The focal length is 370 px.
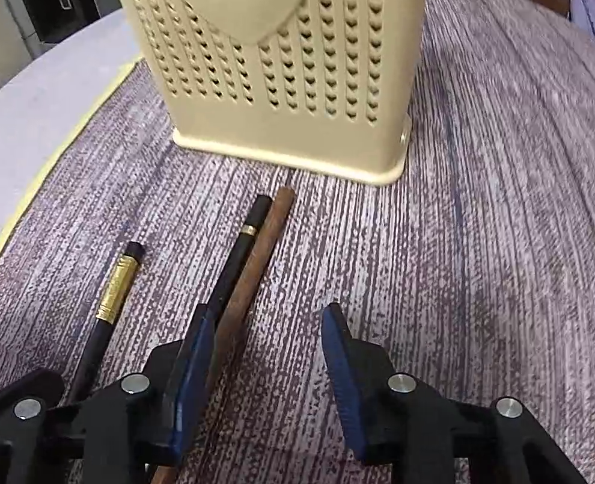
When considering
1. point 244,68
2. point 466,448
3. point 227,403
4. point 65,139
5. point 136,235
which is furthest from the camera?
point 65,139

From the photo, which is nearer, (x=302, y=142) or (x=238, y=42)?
(x=238, y=42)

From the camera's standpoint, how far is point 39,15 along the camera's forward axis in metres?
0.694

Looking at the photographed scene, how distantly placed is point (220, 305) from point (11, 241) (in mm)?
145

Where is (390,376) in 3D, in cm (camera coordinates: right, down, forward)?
(2.4, 3.4, 8.6)

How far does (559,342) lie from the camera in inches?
4.87

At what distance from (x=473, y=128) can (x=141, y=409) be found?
0.703ft

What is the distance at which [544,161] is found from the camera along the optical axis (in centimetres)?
17.9

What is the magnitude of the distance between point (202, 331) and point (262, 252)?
0.196ft

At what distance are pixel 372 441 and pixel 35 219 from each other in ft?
0.699

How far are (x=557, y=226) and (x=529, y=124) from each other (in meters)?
0.082

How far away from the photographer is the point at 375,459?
68mm

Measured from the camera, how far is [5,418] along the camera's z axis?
55mm

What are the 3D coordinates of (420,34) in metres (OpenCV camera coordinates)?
(0.047, -0.074, 0.115)

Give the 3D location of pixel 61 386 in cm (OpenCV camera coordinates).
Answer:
(-7.8, 5.1, 10.0)

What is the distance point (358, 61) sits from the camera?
126mm

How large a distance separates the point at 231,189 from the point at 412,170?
0.092 m

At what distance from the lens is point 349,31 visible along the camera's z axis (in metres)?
0.116

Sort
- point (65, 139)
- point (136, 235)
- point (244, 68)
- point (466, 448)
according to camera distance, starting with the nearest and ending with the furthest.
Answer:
point (466, 448) → point (244, 68) → point (136, 235) → point (65, 139)

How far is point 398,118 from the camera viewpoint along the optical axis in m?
0.146

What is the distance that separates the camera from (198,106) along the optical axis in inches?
6.99

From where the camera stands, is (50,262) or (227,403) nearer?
(227,403)

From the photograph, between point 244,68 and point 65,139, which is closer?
point 244,68
